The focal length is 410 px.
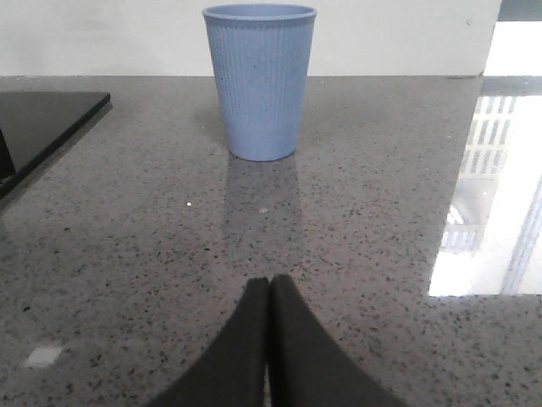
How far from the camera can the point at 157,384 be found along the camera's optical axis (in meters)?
0.161

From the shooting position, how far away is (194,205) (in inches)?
10.71

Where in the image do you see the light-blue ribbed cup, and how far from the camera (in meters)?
(260, 80), 0.286 meters

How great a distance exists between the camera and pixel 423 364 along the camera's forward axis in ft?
0.555

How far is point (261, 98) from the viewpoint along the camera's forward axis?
294mm

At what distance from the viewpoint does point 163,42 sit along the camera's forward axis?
1.774 ft

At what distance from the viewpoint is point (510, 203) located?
0.281 metres

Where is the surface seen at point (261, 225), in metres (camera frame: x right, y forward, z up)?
(-0.008, 0.253, -0.019)

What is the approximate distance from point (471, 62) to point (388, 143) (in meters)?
0.276

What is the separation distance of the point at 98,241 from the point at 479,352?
0.658 feet

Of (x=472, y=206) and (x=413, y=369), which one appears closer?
(x=413, y=369)

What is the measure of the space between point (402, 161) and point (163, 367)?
243 millimetres

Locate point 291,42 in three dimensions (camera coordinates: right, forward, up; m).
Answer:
(0.012, 0.276, 0.100)

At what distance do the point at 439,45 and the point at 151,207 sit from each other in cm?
44.7

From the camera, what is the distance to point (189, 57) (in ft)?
1.802

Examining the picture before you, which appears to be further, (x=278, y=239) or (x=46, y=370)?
(x=278, y=239)

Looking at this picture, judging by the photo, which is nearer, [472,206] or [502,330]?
[502,330]

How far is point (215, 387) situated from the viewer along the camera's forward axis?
65mm
